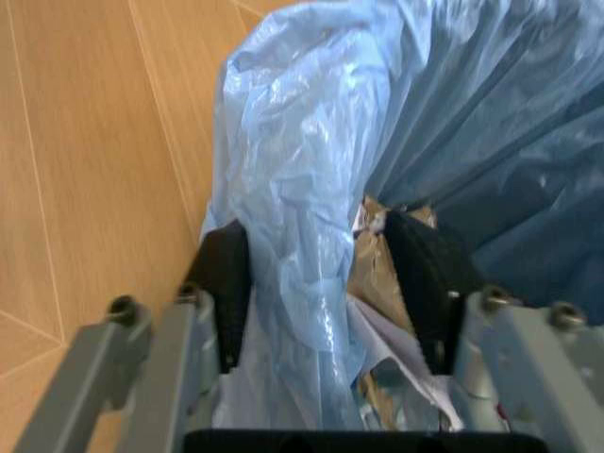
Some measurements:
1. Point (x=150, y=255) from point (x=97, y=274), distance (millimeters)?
Close to 57 millimeters.
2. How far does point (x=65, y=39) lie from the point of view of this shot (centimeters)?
That's 42 centimeters.
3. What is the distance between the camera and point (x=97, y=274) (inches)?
Around 14 inches.
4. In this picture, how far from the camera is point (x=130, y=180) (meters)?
Approximately 0.38 meters.
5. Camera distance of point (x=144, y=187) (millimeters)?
It's roughly 379 millimeters from the lens.
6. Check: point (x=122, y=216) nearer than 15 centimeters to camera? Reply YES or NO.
NO
